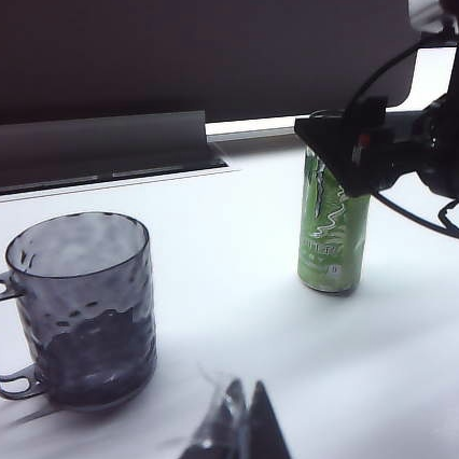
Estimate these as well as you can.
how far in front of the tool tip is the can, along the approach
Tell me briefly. About 26.4cm, forward only.
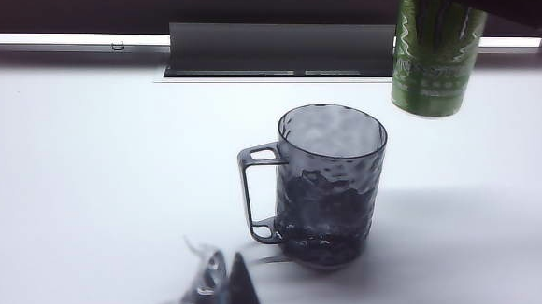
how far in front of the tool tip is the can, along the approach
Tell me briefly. About 23.7cm, forward only.
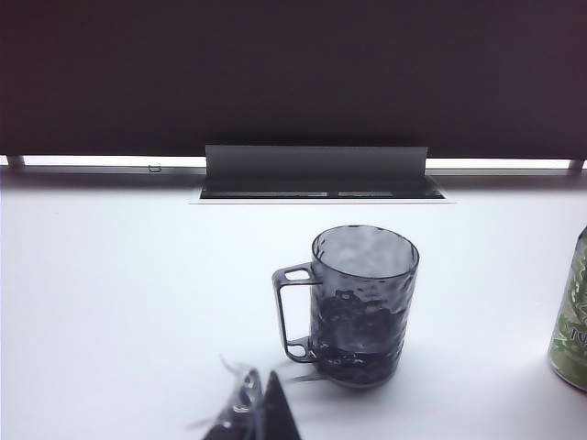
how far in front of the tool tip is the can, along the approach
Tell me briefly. About 16.2cm, forward only.
